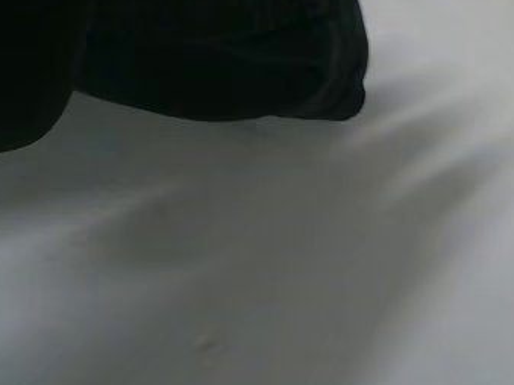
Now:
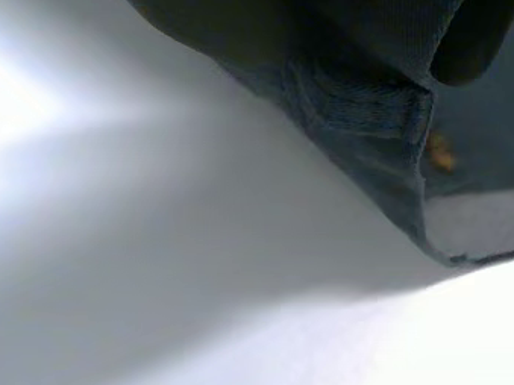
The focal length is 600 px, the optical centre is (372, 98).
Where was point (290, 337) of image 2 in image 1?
[3, 255]
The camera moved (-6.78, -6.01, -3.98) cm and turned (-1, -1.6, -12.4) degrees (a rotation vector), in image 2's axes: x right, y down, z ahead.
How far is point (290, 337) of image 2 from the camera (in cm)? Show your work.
Same point in image 1: (3, 255)
Lens distortion: small
With the camera's turn undone = (3, 255) rotated by (1, 1.6, 12.4) degrees = (3, 162)
Shift in x = 3 - 290 = -287 px
Pixels from centre = 3 - 372 = -369 px
Depth = (focal length * move right - pixels from centre * move ahead) / shift = (600 * (-6.78) - (-369) * (-3.98)) / (-287) = (-4068 - 1468.62) / (-287) = -5536.62 / (-287) = 19.3 cm
